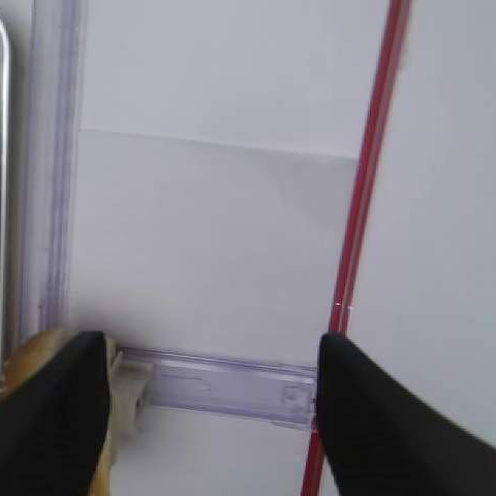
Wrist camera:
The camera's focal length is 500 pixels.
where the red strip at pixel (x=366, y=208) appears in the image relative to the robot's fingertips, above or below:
above
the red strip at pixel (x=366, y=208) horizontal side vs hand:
right
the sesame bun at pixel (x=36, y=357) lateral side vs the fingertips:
left
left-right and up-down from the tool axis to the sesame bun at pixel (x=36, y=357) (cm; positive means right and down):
[-8, 7]
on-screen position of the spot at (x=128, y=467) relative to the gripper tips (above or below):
below
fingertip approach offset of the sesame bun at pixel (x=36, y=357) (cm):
10
